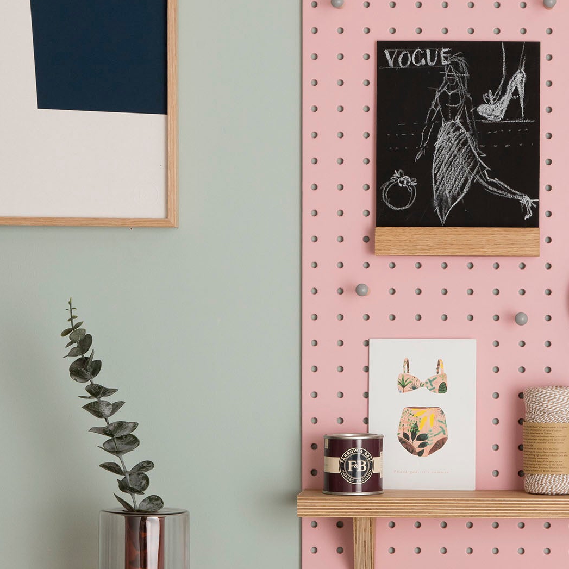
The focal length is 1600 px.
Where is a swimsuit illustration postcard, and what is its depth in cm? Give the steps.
Position in the image: (423, 410)
Opposite edges: (413, 338), (435, 487)
Span in pixels = √((435 - 413)² + (487 - 338)²) = 151 px
Actual span ≈ 14.4 cm
Depth = focal length · actual span / span in pixels = 1600 · 14.4 / 151 = 152.6 cm
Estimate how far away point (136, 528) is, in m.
1.443
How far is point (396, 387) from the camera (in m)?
1.531
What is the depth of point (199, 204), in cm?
154.3
